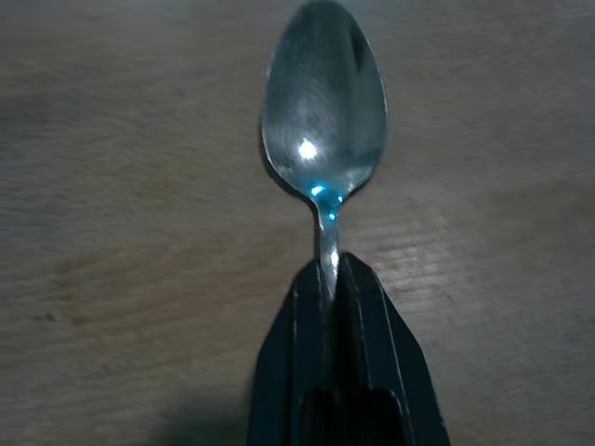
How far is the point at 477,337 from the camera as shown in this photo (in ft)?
0.331

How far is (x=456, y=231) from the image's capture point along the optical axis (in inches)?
4.45

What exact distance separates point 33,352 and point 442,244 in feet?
0.379

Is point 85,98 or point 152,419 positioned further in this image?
point 85,98

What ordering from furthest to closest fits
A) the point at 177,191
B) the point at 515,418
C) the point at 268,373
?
the point at 177,191 → the point at 515,418 → the point at 268,373

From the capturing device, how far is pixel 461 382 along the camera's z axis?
0.315ft

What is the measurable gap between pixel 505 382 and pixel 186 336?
0.274 ft

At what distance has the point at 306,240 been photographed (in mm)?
108

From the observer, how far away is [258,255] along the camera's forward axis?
0.359 feet

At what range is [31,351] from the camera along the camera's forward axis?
0.321 ft

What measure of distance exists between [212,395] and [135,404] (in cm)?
1.9

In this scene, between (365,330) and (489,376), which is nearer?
(365,330)

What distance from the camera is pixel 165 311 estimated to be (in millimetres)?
103

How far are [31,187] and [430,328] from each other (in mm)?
124

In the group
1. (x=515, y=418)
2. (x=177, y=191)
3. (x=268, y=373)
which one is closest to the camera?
(x=268, y=373)

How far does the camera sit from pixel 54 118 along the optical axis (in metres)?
0.122

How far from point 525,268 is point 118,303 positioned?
0.115 meters

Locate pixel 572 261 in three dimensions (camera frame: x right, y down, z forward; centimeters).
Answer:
(7.8, 1.2, 11.0)

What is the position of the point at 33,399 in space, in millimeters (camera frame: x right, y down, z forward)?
(-68, 44, 94)

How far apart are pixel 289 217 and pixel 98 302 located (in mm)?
58

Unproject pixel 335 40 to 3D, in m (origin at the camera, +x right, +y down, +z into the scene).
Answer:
(0.010, -0.056, 0.116)

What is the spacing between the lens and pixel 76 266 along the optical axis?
0.348 feet

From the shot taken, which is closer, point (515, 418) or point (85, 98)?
point (515, 418)
